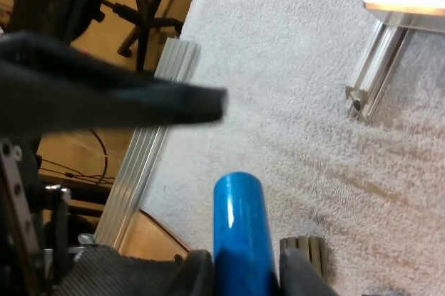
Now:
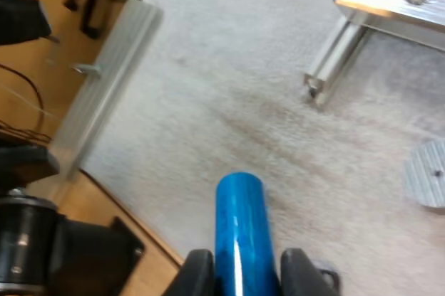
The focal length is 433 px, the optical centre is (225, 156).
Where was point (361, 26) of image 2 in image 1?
[399, 28]
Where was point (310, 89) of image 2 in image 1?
[354, 101]
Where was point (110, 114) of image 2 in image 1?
[161, 153]
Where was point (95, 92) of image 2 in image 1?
[145, 133]
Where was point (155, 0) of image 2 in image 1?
[191, 36]
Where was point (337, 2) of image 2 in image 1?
[368, 7]
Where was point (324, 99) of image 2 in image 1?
[370, 111]
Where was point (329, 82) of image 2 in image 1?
[373, 92]
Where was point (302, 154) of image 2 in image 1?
[356, 172]
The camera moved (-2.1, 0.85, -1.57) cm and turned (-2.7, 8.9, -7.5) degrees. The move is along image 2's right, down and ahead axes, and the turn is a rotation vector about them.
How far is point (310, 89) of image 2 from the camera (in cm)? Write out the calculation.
Same point in image 1: (354, 101)
Lens distortion: small
Corrected for the turn = (354, 101) rotated by (2.7, -8.9, 7.5) degrees = (291, 95)
Shift in x = 291 - 310 = -19 px
Pixels from centre = 291 - 225 = 66 px
Depth = (focal length * move right - pixels from centre * move ahead) / shift = (433 * (-2.1) - 66 * (-1.57)) / (-19) = (-909.3 - (-103.62)) / (-19) = -805.68 / (-19) = 42.4 cm
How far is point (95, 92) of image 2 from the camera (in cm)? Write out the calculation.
Same point in image 1: (145, 133)
Lens distortion: small
Corrected for the turn = (145, 133) rotated by (2.7, -8.9, 7.5) degrees = (78, 96)
Shift in x = 78 - 95 = -17 px
Pixels from centre = 78 - 225 = -147 px
Depth = (focal length * move right - pixels from centre * move ahead) / shift = (433 * (-2.1) - (-147) * (-1.57)) / (-17) = (-909.3 - 230.79) / (-17) = -1140.09 / (-17) = 67.1 cm
